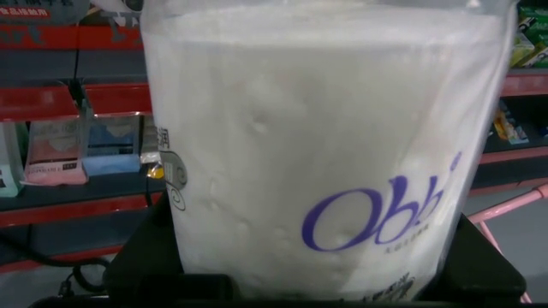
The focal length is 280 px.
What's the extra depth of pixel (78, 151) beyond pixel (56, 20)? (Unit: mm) 365 mm
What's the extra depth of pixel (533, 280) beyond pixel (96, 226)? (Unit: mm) 363 mm
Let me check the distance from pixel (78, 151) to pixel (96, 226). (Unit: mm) 457 mm
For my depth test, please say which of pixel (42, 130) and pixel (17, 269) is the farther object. pixel (17, 269)
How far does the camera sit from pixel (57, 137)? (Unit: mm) 656 mm
